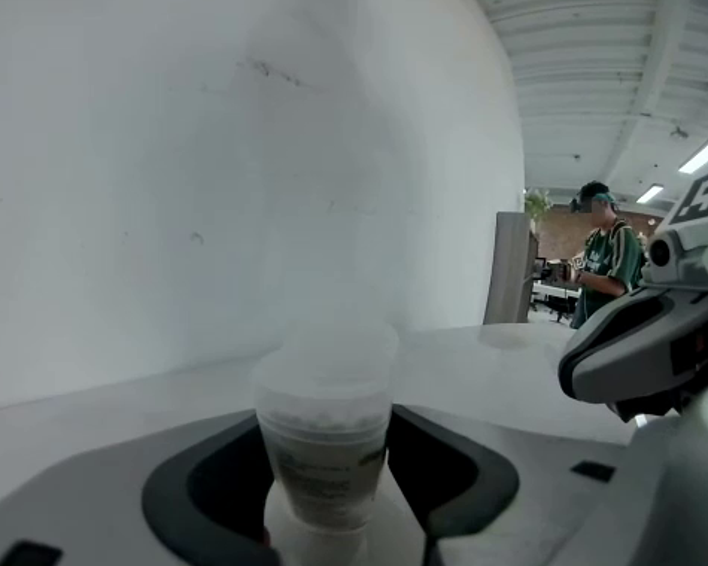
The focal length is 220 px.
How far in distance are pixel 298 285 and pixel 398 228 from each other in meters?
0.209

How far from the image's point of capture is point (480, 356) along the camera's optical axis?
0.898 feet

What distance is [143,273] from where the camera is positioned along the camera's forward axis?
0.484 feet

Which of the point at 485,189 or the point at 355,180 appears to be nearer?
the point at 355,180

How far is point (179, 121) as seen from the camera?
14.5 cm

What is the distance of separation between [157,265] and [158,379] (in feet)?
0.361

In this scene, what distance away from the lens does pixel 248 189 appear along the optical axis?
20.3cm

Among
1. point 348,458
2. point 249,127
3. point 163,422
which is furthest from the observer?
point 249,127

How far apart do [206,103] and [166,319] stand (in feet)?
0.683

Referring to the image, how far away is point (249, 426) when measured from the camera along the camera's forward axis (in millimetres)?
67

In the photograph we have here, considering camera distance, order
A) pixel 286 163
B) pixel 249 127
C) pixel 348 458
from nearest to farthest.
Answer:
1. pixel 348 458
2. pixel 249 127
3. pixel 286 163

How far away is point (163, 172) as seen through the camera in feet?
0.478

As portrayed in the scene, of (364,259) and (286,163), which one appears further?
(364,259)

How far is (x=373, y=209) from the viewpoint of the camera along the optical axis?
0.330m

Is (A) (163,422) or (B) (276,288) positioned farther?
(B) (276,288)

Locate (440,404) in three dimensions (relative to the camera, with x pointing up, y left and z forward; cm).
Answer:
(-8.8, -6.5, 14.8)

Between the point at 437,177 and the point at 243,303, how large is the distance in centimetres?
45.2

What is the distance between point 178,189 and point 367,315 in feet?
0.977

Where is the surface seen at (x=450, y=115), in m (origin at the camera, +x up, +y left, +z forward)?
(0.419, -0.247, 0.480)

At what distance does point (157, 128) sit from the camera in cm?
13.3

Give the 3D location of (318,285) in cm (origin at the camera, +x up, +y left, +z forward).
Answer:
(-0.3, 4.5, 28.2)

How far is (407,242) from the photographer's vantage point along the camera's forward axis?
40.5 cm

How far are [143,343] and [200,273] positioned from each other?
86 millimetres
